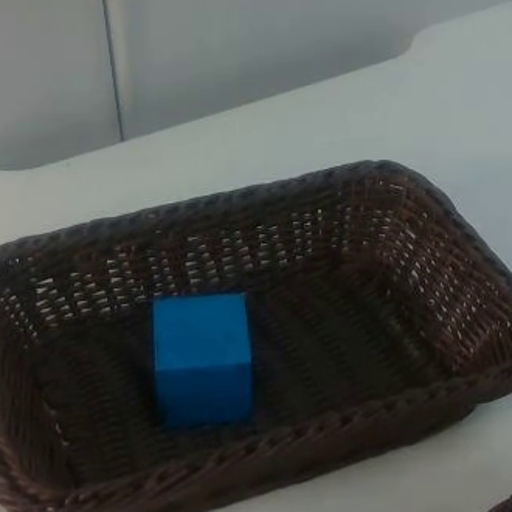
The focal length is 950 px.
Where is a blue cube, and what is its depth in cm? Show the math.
Location: (199, 331)
Edges: (198, 296), (207, 424)
Apparent size = sqrt((207 - 198)**2 + (424 - 296)**2) = 128 px
True size ~ 7.0 cm
Distance = focal length * true size / apparent size = 950 * 7.0 / 128 = 52.0 cm
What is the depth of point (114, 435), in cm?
51.3
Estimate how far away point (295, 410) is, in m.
0.53
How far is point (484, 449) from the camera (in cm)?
52.9
